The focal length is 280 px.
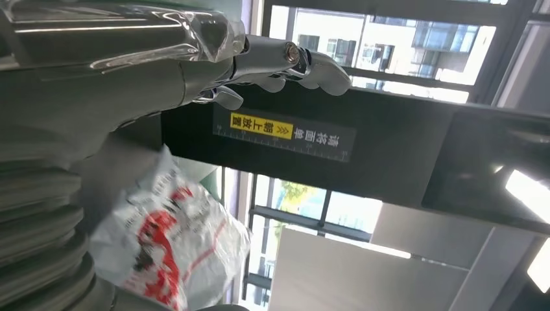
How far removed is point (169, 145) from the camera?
442mm
